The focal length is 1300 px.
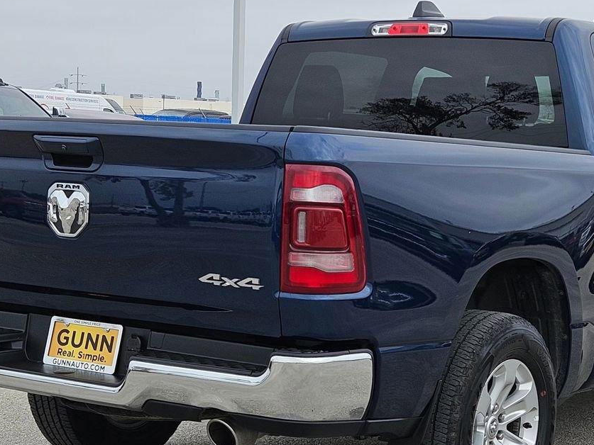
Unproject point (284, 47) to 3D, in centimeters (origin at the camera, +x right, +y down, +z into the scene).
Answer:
(-6, -83, 619)

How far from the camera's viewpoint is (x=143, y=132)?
4.15 metres

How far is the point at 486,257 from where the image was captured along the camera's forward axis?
4.39 m

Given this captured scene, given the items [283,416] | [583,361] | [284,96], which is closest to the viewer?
[283,416]

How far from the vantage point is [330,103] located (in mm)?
5860

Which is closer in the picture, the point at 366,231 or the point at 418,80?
the point at 366,231

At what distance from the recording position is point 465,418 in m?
4.29

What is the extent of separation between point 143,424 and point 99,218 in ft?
5.17

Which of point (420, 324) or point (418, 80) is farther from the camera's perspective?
point (418, 80)

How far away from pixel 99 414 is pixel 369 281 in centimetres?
186

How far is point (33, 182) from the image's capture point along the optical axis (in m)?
4.38

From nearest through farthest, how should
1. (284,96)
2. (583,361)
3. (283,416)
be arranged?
(283,416) → (583,361) → (284,96)

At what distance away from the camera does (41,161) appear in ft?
14.4

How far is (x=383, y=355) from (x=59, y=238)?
1154 mm

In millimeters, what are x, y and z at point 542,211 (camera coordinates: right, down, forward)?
(885, -40, 4666)

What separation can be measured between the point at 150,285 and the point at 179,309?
13 centimetres

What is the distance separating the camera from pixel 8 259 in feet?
14.6

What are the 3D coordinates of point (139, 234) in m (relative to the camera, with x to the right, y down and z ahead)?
(-0.50, 0.04, 4.13)

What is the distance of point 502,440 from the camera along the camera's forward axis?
4616 millimetres

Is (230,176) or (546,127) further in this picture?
(546,127)

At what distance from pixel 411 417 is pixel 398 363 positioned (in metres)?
0.21

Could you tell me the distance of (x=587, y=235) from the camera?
16.2ft

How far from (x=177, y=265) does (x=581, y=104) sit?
78.4 inches
